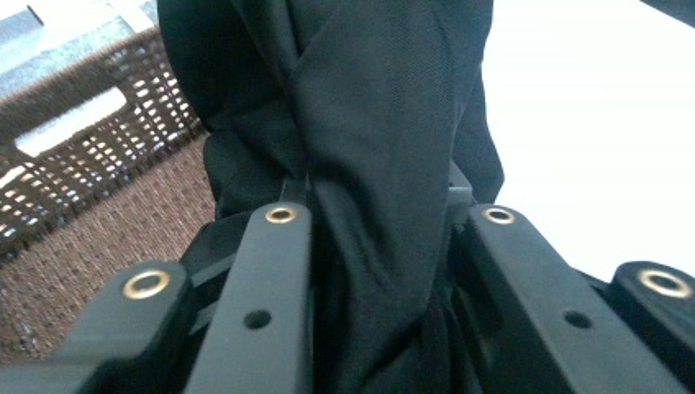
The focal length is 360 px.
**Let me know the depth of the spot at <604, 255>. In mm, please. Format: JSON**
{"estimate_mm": 336}

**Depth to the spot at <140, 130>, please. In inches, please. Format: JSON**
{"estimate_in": 12.5}

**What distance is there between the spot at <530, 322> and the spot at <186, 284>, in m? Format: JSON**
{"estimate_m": 0.057}

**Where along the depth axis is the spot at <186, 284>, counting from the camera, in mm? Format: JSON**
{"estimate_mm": 62}

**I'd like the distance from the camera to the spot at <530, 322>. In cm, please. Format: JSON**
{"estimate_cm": 5.4}

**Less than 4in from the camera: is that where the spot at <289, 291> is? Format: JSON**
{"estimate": true}

